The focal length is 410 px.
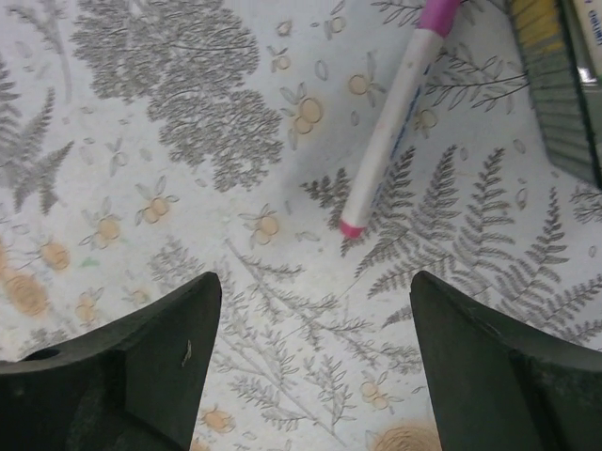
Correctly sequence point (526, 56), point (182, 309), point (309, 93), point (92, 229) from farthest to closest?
point (92, 229) > point (309, 93) > point (526, 56) > point (182, 309)

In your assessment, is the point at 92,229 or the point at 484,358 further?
the point at 92,229

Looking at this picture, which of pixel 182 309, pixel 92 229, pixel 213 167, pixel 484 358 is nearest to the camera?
pixel 484 358

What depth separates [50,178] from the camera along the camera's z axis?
23.1 centimetres

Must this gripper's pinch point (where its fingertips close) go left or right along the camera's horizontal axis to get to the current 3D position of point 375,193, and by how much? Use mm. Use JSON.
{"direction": "right", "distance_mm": 28}

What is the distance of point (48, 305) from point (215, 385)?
0.117 m

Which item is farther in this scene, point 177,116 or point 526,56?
point 177,116

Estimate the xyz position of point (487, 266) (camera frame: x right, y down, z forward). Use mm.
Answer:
(88, 19, 187)

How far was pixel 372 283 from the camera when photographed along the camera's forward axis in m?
0.203

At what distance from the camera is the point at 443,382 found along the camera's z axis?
0.357ft

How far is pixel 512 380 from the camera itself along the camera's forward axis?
6.9cm

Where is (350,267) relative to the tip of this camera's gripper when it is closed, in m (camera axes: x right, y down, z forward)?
(0.020, 0.001, 0.054)

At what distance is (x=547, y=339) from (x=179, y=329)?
0.281 ft

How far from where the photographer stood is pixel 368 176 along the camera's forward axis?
0.178 m

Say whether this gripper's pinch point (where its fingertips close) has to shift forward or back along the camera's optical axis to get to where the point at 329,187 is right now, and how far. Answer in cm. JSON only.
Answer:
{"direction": "forward", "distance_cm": 4.6}

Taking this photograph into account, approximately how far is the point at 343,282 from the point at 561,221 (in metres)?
0.103

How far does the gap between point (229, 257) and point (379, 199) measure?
3.36 inches

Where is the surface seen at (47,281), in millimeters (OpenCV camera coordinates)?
(-155, 34, 253)

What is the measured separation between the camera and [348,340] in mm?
215

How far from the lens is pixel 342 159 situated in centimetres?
19.0

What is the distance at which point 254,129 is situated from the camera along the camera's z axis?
19.6 cm

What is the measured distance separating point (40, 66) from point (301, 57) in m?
0.138

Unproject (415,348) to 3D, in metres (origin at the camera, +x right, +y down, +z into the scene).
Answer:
(0.059, 0.063, 0.207)

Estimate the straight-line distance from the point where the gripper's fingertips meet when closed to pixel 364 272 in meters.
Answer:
0.060

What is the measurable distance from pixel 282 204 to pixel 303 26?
0.081 meters

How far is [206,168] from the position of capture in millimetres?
207

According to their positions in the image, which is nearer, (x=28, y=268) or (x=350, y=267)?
(x=350, y=267)
